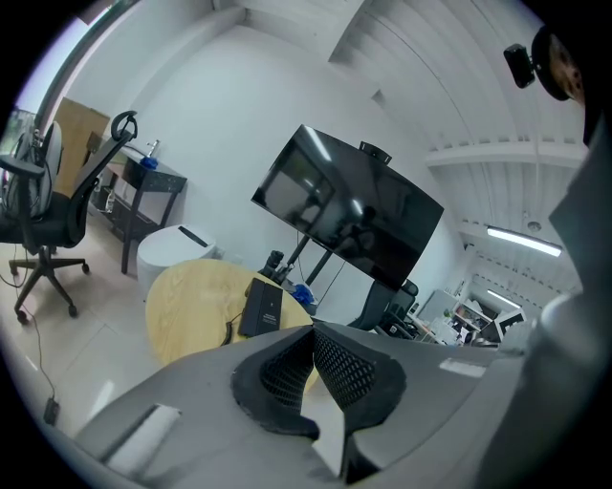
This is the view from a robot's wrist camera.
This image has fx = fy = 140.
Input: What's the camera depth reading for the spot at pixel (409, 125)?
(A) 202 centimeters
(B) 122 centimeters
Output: (B)
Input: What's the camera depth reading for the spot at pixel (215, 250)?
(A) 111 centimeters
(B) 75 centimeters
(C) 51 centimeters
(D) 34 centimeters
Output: (A)
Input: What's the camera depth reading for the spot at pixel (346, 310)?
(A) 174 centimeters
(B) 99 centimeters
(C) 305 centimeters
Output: (A)
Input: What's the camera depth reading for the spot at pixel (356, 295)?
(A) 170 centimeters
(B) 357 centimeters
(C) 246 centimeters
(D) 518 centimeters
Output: (A)
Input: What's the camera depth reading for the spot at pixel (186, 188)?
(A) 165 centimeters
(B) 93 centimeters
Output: (B)
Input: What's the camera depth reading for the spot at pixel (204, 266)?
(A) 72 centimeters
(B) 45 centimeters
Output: (B)
